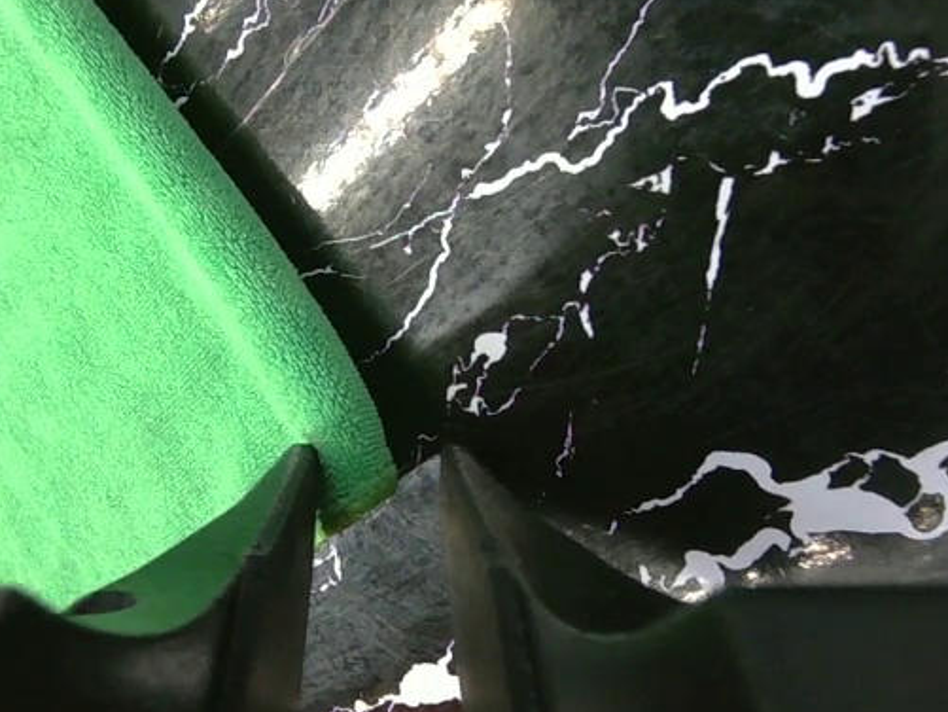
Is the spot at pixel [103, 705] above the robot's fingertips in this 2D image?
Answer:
no
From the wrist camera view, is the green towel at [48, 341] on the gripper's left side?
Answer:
yes
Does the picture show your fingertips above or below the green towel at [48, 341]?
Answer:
below
